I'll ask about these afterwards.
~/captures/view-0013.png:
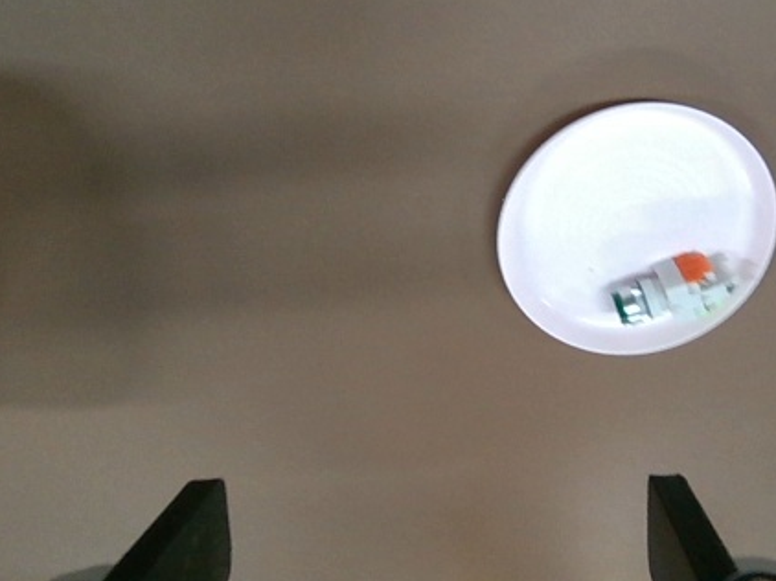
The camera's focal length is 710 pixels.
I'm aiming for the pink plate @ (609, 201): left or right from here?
Right
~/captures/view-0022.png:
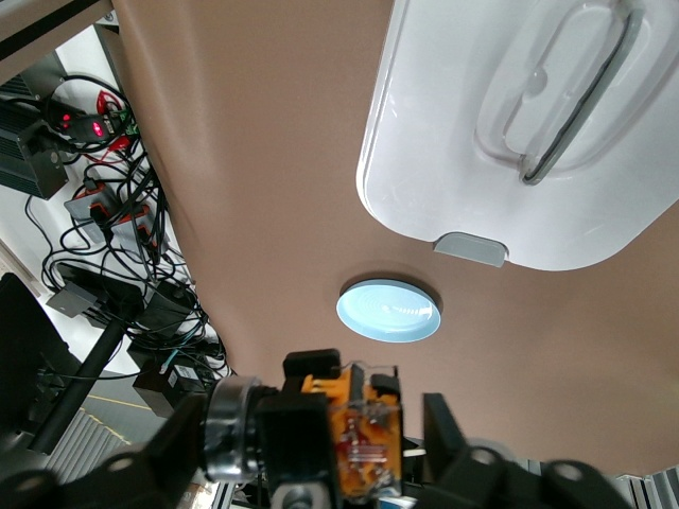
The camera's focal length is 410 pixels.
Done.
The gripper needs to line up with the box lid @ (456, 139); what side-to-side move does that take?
9.5 cm right
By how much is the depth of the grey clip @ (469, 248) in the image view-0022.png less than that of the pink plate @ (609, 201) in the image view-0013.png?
9.9 cm
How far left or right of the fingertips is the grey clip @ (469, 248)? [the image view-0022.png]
12.9 cm right
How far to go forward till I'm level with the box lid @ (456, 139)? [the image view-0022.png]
14.7 cm
